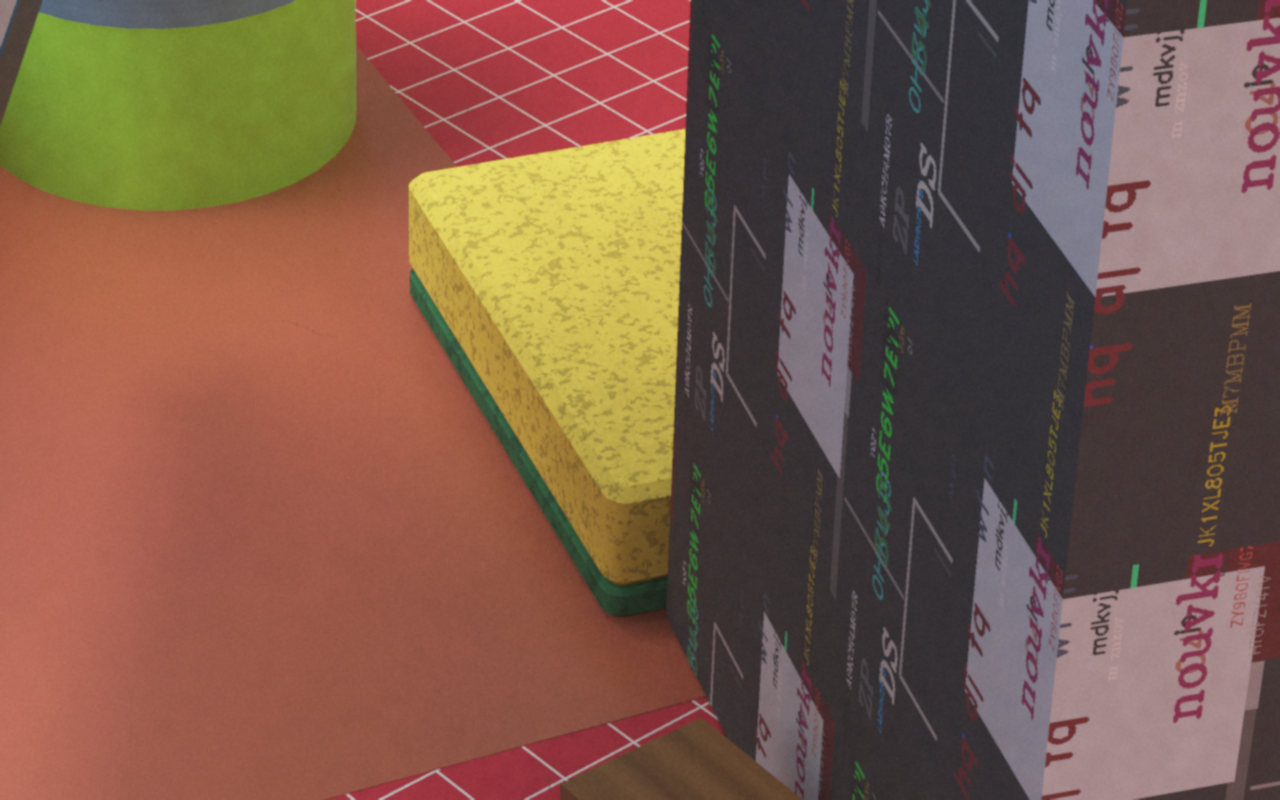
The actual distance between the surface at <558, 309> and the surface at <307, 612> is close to 73 mm.
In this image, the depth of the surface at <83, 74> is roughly 767 mm.
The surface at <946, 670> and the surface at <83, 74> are 288 mm apart.
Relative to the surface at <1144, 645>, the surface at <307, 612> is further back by 175 mm.
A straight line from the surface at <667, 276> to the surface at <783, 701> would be 123 mm long.
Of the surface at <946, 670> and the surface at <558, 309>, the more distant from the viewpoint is the surface at <558, 309>.
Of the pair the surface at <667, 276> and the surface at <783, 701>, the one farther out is the surface at <667, 276>.
